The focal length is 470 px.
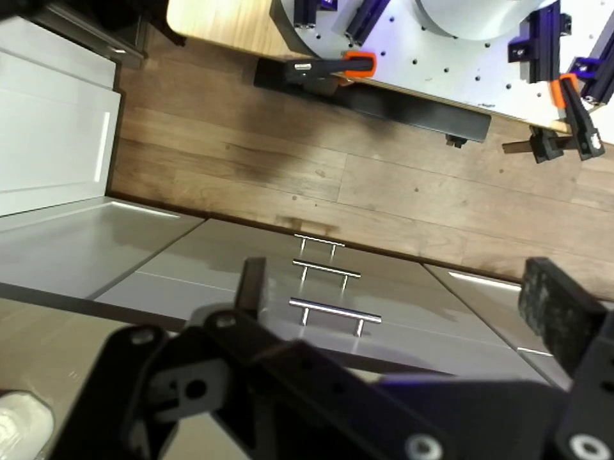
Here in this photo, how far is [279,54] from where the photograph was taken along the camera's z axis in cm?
57.2

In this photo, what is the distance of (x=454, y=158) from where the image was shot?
4.508 ft

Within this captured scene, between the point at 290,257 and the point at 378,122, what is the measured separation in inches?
21.44

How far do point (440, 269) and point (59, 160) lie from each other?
1.004 meters

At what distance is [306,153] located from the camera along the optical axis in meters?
1.367

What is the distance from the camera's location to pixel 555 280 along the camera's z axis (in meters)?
0.140

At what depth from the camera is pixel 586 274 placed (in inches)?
56.32

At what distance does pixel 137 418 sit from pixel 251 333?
33 mm

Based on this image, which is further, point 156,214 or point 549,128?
point 156,214

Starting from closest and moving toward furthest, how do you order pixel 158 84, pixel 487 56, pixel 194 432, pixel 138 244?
pixel 194 432
pixel 487 56
pixel 138 244
pixel 158 84

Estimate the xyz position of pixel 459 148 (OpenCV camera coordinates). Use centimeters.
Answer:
(44.6, -23.9, 137.0)

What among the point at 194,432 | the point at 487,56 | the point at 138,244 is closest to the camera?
the point at 194,432

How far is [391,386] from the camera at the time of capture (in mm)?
96

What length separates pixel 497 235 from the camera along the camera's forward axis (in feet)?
4.618

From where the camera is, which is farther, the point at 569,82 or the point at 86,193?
the point at 86,193

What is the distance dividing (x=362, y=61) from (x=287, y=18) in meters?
0.104

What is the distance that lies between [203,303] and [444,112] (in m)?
0.933

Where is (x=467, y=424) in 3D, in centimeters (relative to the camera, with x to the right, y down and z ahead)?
(2.9, 3.5, 8.5)

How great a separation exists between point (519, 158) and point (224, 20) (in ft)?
3.568

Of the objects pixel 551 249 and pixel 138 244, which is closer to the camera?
pixel 138 244

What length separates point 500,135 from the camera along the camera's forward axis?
53.68 inches

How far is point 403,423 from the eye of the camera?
74 mm

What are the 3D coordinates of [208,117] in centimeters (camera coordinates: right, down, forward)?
(-28.4, -32.4, 134.9)
